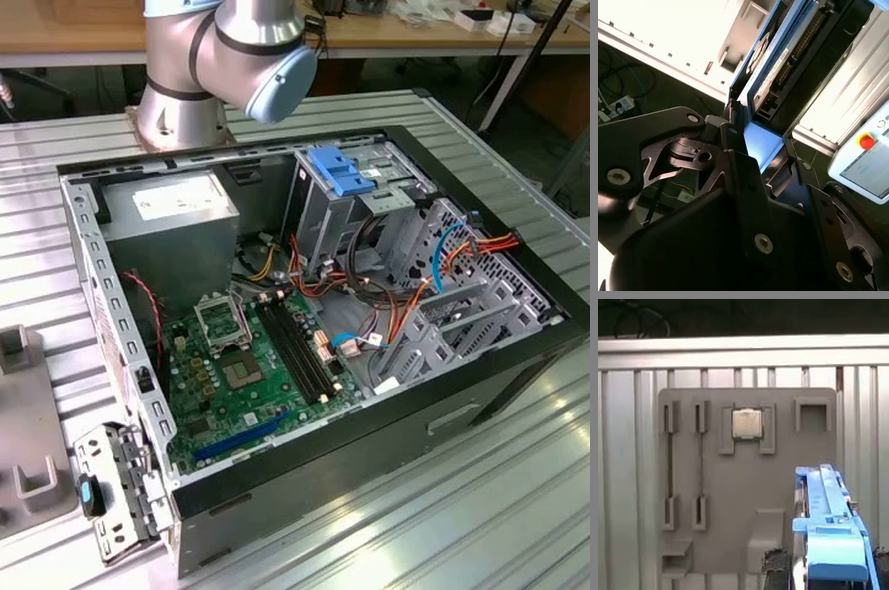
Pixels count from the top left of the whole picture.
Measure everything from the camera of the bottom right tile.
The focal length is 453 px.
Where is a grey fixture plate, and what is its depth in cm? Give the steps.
Position in the image: (746, 475)
Endpoints: (745, 388), (745, 578)
Apparent size = 578 - 388 = 190 px
Physical size ≈ 22.4 cm
Distance = focal length * physical size / apparent size = 453 * 22.4 / 190 = 53.4 cm
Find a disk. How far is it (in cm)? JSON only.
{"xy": [827, 521], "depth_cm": 15.9}
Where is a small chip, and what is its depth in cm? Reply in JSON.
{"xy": [746, 422], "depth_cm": 51.2}
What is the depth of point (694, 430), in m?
0.506
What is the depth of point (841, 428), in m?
0.531
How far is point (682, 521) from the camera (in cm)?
52.3
